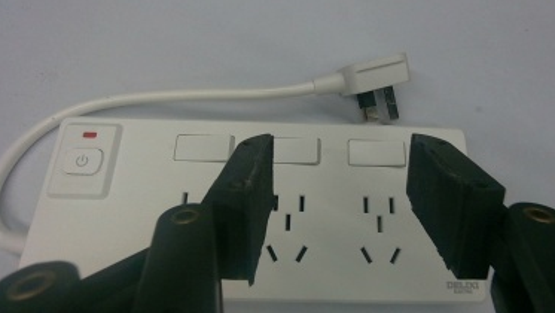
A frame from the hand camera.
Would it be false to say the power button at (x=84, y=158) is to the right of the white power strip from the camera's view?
Yes.
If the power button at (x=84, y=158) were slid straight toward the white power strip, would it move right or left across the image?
Right.
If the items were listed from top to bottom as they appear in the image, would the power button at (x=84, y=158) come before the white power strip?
Yes.
